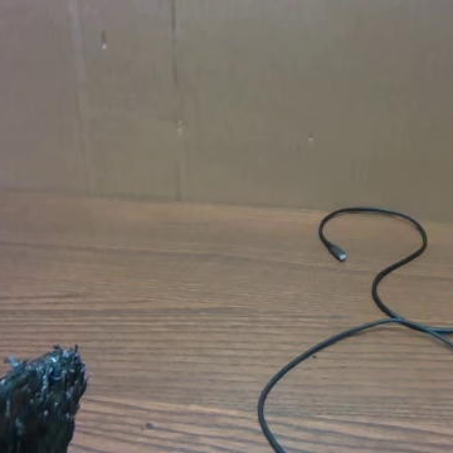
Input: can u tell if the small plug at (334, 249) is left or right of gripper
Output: Right
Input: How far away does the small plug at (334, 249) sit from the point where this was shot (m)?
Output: 0.520 metres
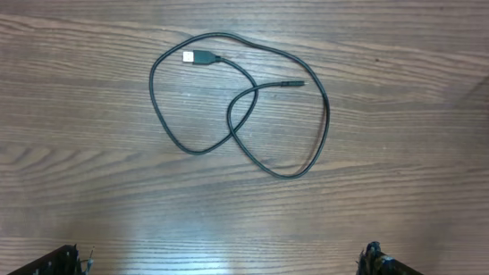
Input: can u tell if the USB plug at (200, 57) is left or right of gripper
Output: Left
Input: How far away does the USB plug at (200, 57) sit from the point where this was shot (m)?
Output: 0.367 metres
